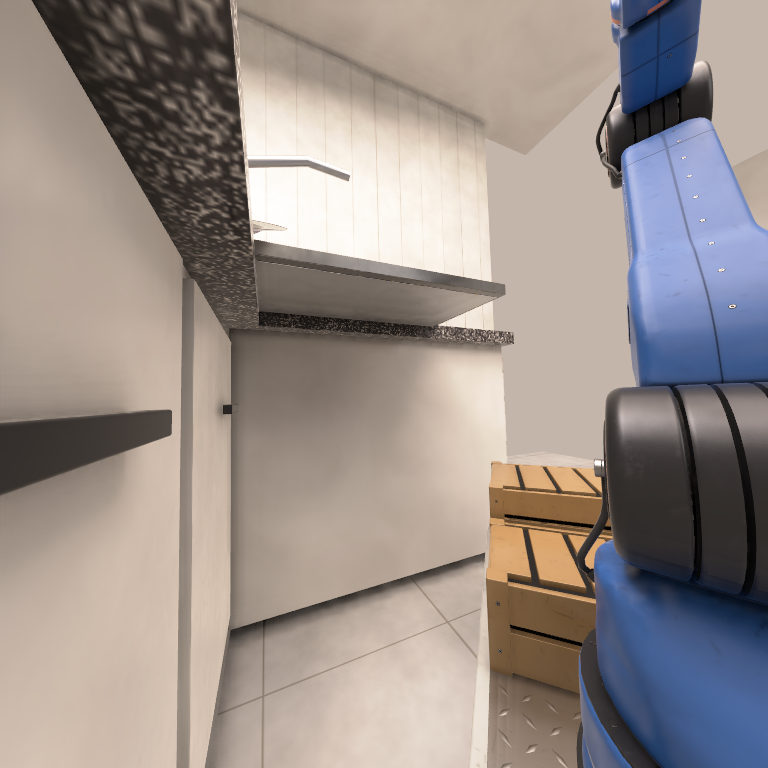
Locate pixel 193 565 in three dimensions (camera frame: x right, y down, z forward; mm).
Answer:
(-261, 249, 383)

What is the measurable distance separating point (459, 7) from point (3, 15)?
222.1 cm

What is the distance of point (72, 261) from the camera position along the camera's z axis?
14.5cm

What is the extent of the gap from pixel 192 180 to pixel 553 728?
0.720 metres

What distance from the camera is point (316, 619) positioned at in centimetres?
84.9

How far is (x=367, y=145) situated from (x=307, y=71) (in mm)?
452

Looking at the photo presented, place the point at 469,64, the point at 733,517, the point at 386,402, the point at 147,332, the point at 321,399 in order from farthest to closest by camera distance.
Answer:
1. the point at 469,64
2. the point at 386,402
3. the point at 321,399
4. the point at 147,332
5. the point at 733,517

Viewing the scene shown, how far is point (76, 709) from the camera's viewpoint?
0.482ft

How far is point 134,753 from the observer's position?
0.211 m

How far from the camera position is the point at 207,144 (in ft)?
0.768

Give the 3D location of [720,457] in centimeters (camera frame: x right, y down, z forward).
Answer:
(19.1, 4.2, 15.8)

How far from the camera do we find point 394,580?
40.21 inches

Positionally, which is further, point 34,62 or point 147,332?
point 147,332

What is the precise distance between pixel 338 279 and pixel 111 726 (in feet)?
2.024

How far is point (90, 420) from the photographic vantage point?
0.370 ft

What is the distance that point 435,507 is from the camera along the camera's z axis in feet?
3.412

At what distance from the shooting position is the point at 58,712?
0.134m

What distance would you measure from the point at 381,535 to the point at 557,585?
651 millimetres

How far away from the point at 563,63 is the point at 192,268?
2.479 metres

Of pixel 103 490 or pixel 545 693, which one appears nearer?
pixel 103 490

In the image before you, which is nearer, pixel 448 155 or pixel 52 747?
pixel 52 747

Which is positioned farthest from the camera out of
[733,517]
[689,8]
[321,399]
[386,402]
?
[386,402]

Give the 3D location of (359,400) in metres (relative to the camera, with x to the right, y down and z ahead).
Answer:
(-0.083, 0.056, 0.949)
